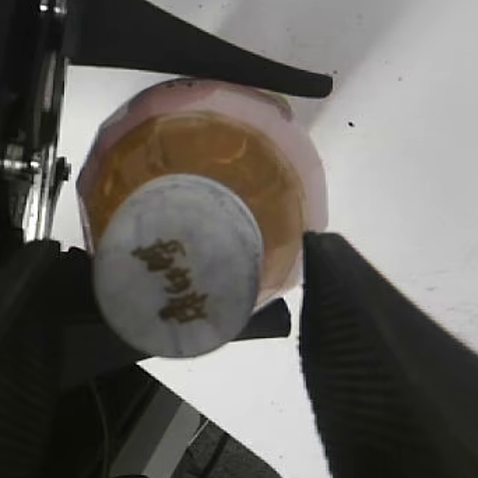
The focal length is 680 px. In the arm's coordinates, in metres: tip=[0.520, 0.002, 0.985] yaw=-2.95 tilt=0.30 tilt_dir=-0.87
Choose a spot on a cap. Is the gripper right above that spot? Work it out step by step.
Cap: pixel (175, 267)
Going straight down, the gripper lands at: (182, 288)
Offset right in the image ≈ 0.000 m
Offset up in the image ≈ 0.006 m
Image right, in the arm's axes = (cos(yaw), sin(yaw)) = (cos(-2.95), sin(-2.95)) = (-0.982, -0.190)
Image up, in the arm's axes = (-sin(yaw), cos(yaw)) = (0.190, -0.982)
Move = offset right * image right + offset up * image up = 0.000 * (-0.982, -0.190) + 0.006 * (0.190, -0.982) = (0.001, -0.006) m
Target = tip + move = (0.520, 0.002) + (0.001, -0.006) = (0.521, -0.004) m
Length of the move = sqrt(0.001^2 + (-0.006)^2) = 0.006 m
Lined up (within 0.02 m)? 0.006 < 0.02, so yes
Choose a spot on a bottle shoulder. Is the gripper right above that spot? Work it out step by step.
Bottle shoulder: pixel (214, 150)
Going straight down, the gripper lands at: (182, 288)
Offset right in the image ≈ 0.003 m
Offset up in the image ≈ 0.020 m
Image right, in the arm's axes = (cos(yaw), sin(yaw)) = (cos(-2.95), sin(-2.95)) = (-0.982, -0.190)
Image up, in the arm's axes = (-sin(yaw), cos(yaw)) = (0.190, -0.982)
Move = offset right * image right + offset up * image up = 0.003 * (-0.982, -0.190) + 0.020 * (0.190, -0.982) = (0.001, -0.020) m
Target = tip + move = (0.520, 0.002) + (0.001, -0.020) = (0.521, -0.018) m
Length of the move = sqrt(0.001^2 + (-0.020)^2) = 0.02002 m
Lined up (within 0.02 m)? 0.02002 >= 0.02, so no
